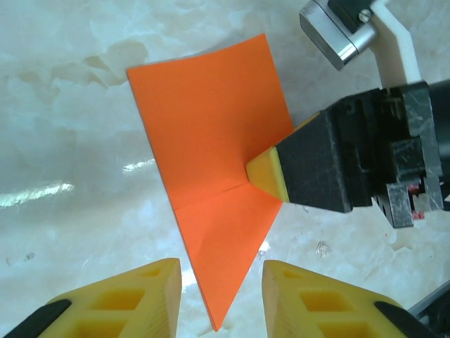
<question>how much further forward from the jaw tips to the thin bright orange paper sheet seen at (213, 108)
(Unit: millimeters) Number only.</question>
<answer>130</answer>
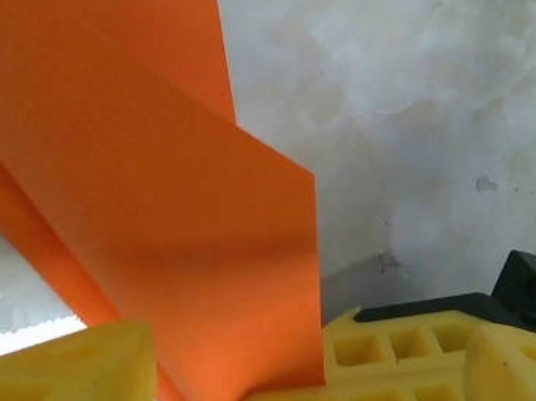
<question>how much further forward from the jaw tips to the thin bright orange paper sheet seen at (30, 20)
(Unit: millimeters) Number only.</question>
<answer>21</answer>
